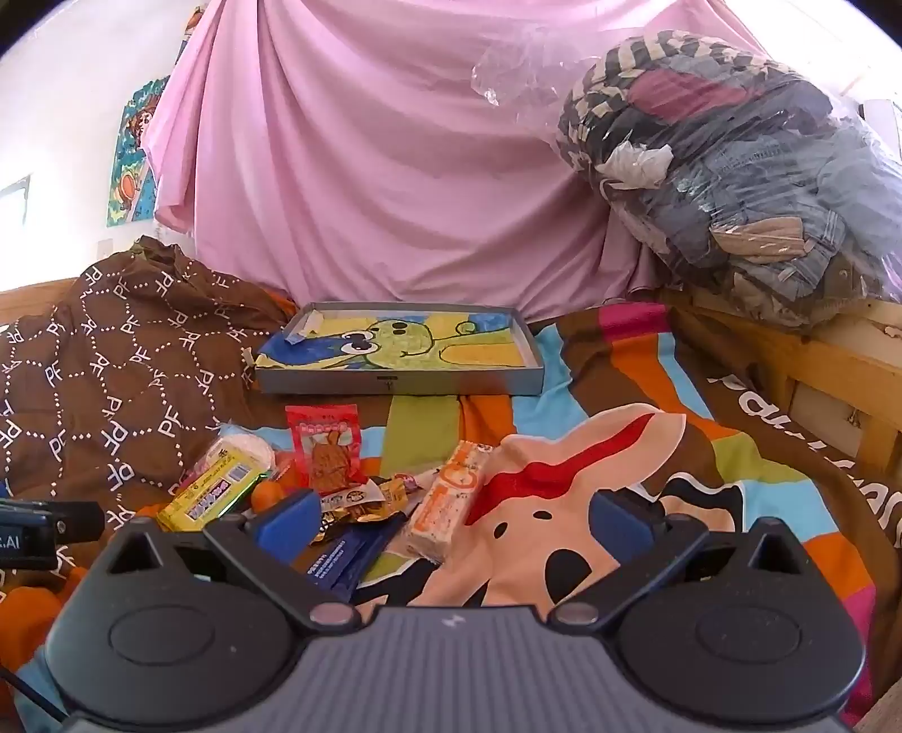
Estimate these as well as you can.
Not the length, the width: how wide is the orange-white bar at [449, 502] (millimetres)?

Just about 35 millimetres.

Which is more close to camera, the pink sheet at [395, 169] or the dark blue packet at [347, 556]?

Should be the dark blue packet.

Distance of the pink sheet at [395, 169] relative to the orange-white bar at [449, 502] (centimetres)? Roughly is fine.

58 centimetres or so.

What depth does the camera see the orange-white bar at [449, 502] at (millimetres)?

The orange-white bar at [449, 502] sits about 319 millimetres away.

